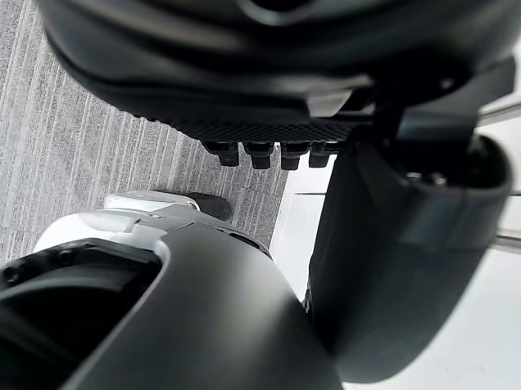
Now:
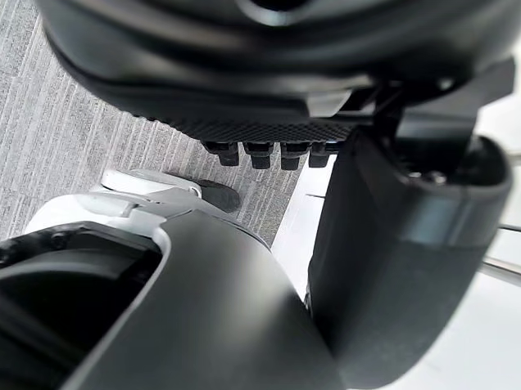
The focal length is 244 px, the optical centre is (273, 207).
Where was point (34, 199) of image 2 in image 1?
[26, 233]
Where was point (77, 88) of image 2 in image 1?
[57, 119]
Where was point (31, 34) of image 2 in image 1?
[7, 72]
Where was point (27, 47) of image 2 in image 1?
[4, 86]
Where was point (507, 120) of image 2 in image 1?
hidden
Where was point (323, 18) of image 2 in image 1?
on the gripper
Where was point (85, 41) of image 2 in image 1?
on the gripper
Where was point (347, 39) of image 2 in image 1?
on the gripper
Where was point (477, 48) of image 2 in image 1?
on the gripper
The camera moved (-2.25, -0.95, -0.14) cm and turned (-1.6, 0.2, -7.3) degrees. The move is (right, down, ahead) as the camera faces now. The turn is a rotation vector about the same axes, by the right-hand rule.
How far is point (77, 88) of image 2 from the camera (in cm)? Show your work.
In image 1: (57, 119)
Lens distortion: small
With the camera's turn undone = (57, 119) rotated by (1.6, -0.2, 7.3) degrees = (66, 84)
Shift in x = 66 - 77 = -11 px
Pixels from centre = 66 - 273 = -207 px
Depth = (focal length * move right - pixels from centre * move ahead) / shift = (244 * (-2.25) - (-207) * (-0.14)) / (-11) = (-549 - 28.98) / (-11) = -577.98 / (-11) = 52.5 cm
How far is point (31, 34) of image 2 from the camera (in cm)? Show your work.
In image 1: (7, 72)
Lens distortion: too large to triangulate
Depth ≈ 48.7 cm
